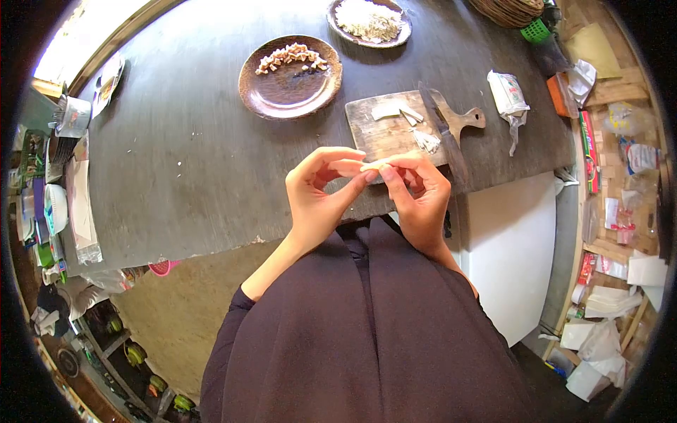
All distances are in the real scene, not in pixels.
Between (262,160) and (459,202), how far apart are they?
1.733 feet

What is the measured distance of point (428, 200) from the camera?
8.67 inches

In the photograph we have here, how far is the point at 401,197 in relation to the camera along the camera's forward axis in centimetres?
21.9

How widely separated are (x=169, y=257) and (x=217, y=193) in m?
0.215

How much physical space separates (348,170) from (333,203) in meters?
0.039

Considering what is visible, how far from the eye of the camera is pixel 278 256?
28.0 centimetres

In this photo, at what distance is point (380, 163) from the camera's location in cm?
22.2

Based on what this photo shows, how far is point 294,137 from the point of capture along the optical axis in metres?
0.377

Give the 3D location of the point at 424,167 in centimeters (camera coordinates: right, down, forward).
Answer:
(8.5, -4.2, 21.0)

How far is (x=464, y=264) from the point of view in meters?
0.577

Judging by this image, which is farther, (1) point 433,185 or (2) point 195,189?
(2) point 195,189

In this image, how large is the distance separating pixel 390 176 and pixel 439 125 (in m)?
0.250

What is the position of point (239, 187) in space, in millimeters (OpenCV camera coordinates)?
(-192, -41, 379)

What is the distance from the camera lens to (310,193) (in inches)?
8.74

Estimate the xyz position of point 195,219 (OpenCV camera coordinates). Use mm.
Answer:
(-302, 22, 376)

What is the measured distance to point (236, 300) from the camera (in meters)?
0.318

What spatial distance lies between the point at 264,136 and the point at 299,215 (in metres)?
0.217

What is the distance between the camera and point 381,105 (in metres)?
0.366

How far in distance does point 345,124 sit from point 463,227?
0.449 meters
